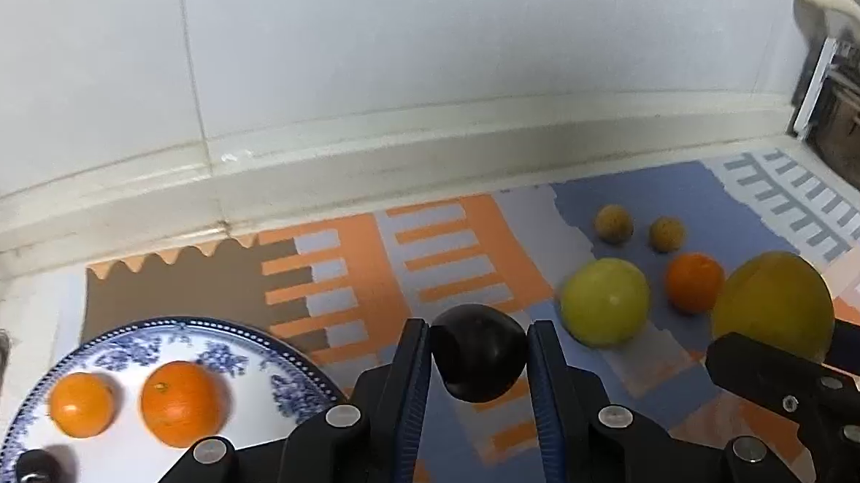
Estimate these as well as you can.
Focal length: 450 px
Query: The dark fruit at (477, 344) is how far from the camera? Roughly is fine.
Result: 11 centimeters
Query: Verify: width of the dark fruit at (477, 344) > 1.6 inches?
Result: No
